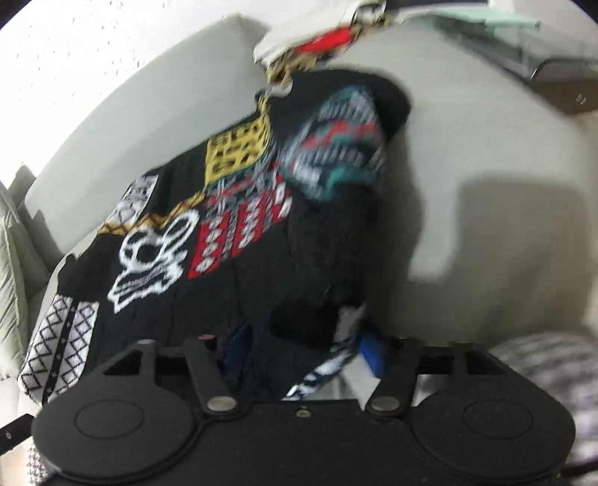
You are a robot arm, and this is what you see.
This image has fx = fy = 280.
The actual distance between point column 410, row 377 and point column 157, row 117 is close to 61.9 centimetres.
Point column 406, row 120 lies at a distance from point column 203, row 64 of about 44.7 centimetres.
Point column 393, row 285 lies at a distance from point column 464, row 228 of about 5.6 centimetres.
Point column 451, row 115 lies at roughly 18.3 centimetres from the camera.
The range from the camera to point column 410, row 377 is 6.8 centimetres.
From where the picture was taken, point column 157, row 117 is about 46.8 centimetres away.
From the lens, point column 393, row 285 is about 16.0 centimetres away.
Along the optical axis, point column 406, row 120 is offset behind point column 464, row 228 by 5.5 centimetres.
